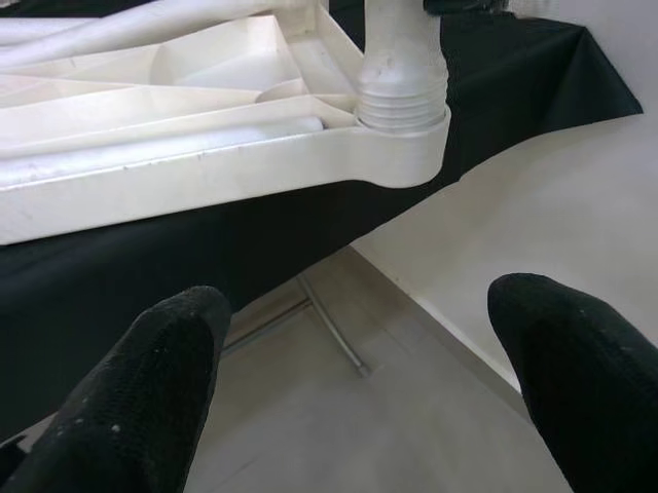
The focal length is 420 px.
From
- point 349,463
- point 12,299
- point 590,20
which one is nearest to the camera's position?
point 12,299

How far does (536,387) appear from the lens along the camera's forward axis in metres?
0.080

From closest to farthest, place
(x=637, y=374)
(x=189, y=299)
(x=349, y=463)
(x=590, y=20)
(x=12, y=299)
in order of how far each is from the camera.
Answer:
1. (x=637, y=374)
2. (x=189, y=299)
3. (x=12, y=299)
4. (x=590, y=20)
5. (x=349, y=463)

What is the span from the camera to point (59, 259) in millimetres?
238

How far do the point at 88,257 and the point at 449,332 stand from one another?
2.618ft

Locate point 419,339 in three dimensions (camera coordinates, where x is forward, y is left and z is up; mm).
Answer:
(949, -200, -208)

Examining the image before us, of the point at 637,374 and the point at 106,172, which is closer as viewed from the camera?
the point at 637,374

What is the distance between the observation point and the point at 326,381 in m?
0.901

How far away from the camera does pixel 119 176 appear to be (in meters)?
0.238

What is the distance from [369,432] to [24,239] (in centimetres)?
75.3

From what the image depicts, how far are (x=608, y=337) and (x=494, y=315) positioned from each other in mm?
32

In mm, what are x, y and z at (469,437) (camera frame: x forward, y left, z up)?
(831, -275, -379)

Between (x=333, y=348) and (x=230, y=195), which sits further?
(x=333, y=348)

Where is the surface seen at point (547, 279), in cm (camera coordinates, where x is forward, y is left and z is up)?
(9.1, -4.7, -0.7)

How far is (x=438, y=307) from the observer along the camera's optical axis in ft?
3.042

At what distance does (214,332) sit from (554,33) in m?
0.483

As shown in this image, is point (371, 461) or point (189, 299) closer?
point (189, 299)

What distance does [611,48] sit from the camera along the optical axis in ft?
1.398

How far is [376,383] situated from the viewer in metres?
0.892

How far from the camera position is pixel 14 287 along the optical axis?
0.227m

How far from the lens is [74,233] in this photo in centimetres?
25.1

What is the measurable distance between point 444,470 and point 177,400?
0.880 m

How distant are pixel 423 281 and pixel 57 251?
781mm
